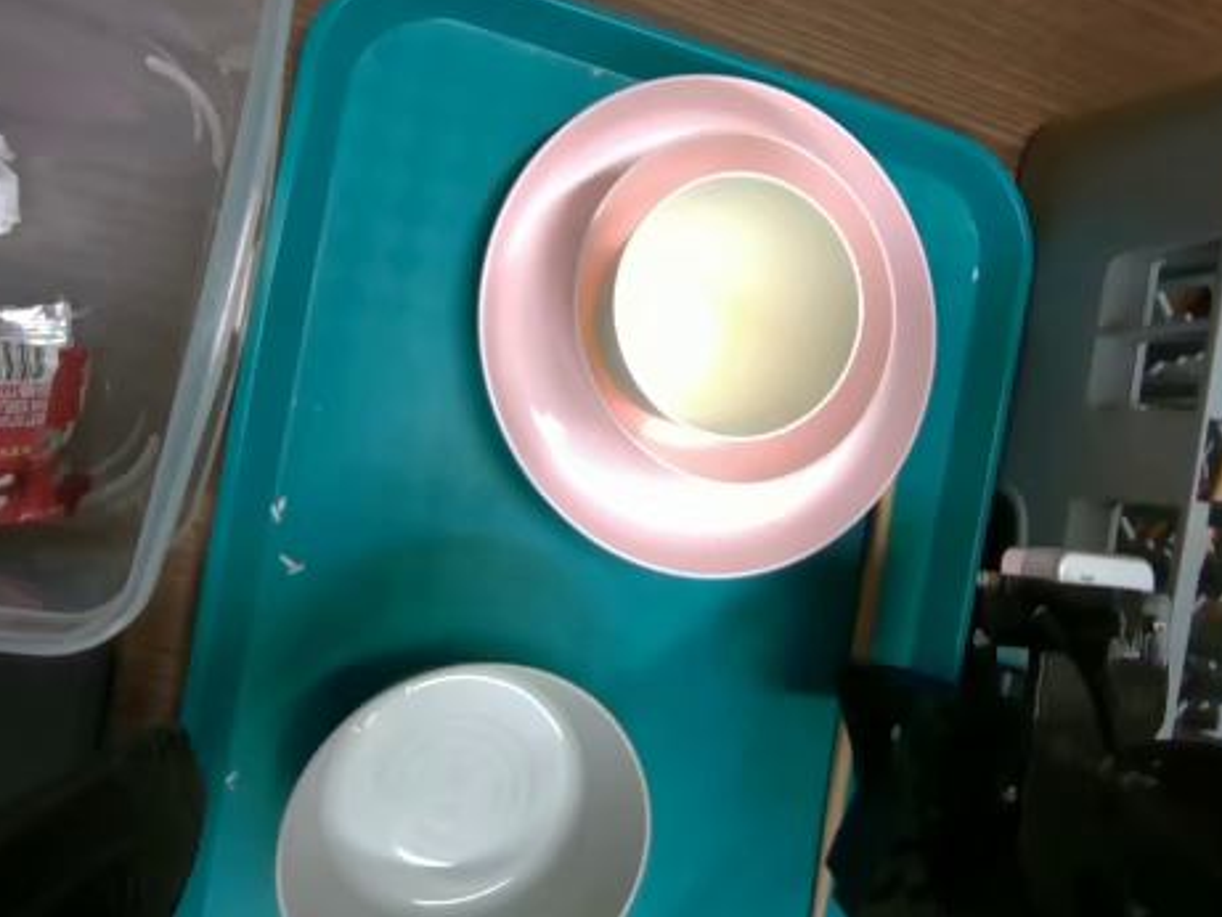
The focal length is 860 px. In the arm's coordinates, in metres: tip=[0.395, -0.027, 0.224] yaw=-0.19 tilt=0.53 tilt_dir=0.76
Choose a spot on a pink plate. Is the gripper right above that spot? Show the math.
Pink plate: at (687, 526)
Going straight down, the gripper lands at: (411, 536)
Error right in the picture ≈ 0.103 m
Error up in the picture ≈ 0.003 m
Picture right, in the arm's axes = (cos(yaw), sin(yaw)) = (cos(-0.19), sin(-0.19)) = (0.982, -0.189)
Picture up, in the arm's axes = (-sin(yaw), cos(yaw)) = (0.189, 0.982)
Move = error right * picture right + error up * picture up = 0.103 * (0.982, -0.189) + 0.003 * (0.189, 0.982) = (0.102, -0.017) m
Goal = tip + move = (0.395, -0.027) + (0.102, -0.017) = (0.497, -0.044) m
Distance to move = sqrt(0.102^2 + (-0.017)^2) = 0.103 m
Lined up (within 0.02 m)? 0.103 >= 0.02, so no
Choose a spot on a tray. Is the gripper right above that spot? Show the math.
Tray: at (446, 573)
Going straight down, the gripper lands at: (411, 536)
Error right in the picture ≈ 0.012 m
Error up in the picture ≈ -0.014 m
Picture right, in the arm's axes = (cos(yaw), sin(yaw)) = (cos(-0.19), sin(-0.19)) = (0.982, -0.189)
Picture up, in the arm's axes = (-sin(yaw), cos(yaw)) = (0.189, 0.982)
Move = error right * picture right + error up * picture up = 0.012 * (0.982, -0.189) + (-0.014) * (0.189, 0.982) = (0.009, -0.016) m
Goal = tip + move = (0.395, -0.027) + (0.009, -0.016) = (0.404, -0.043) m
Distance to move = sqrt(0.009^2 + (-0.016)^2) = 0.018 m
Lined up (within 0.02 m)? 0.018 < 0.02, so yes
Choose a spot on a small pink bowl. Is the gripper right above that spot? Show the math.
Small pink bowl: at (759, 462)
Going straight down, the gripper lands at: (411, 536)
Error right in the picture ≈ 0.114 m
Error up in the picture ≈ 0.029 m
Picture right, in the arm's axes = (cos(yaw), sin(yaw)) = (cos(-0.19), sin(-0.19)) = (0.982, -0.189)
Picture up, in the arm's axes = (-sin(yaw), cos(yaw)) = (0.189, 0.982)
Move = error right * picture right + error up * picture up = 0.114 * (0.982, -0.189) + 0.029 * (0.189, 0.982) = (0.117, 0.007) m
Goal = tip + move = (0.395, -0.027) + (0.117, 0.007) = (0.512, -0.020) m
Distance to move = sqrt(0.117^2 + 0.007^2) = 0.117 m
Lined up (within 0.02 m)? 0.117 >= 0.02, so no
